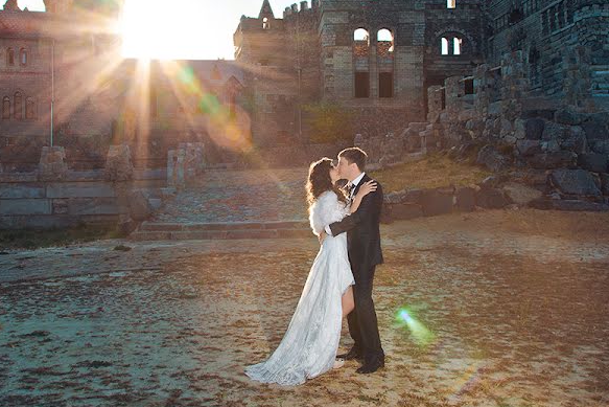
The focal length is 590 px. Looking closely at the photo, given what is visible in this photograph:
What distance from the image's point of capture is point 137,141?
40344mm

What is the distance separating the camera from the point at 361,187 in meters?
5.51

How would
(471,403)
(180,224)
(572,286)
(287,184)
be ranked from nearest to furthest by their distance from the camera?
(471,403), (572,286), (180,224), (287,184)

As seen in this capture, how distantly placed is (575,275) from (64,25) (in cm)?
4736

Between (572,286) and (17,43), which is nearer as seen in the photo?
(572,286)

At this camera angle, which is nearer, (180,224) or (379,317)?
(379,317)

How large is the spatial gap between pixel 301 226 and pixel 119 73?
36.1m

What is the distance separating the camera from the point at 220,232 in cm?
1574

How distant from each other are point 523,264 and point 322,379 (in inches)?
270

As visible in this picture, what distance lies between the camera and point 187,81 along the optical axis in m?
47.2

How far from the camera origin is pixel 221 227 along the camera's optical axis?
52.5ft

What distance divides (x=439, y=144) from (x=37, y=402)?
18901 mm

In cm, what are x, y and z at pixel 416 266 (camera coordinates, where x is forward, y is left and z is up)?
(1095, -203, -113)

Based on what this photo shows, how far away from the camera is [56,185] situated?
20.6m

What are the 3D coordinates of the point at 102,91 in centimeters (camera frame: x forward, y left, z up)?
(4518, 1573, 872)

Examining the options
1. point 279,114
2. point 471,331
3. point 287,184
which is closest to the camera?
point 471,331

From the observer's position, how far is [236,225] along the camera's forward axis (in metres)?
16.1

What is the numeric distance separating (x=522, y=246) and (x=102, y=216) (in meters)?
14.2

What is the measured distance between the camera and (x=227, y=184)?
21.9m

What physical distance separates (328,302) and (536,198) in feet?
42.7

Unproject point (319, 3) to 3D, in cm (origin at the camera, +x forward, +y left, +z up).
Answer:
(4300, -106, 1469)

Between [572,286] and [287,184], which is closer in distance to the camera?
[572,286]

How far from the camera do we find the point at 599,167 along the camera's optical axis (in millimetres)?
17548
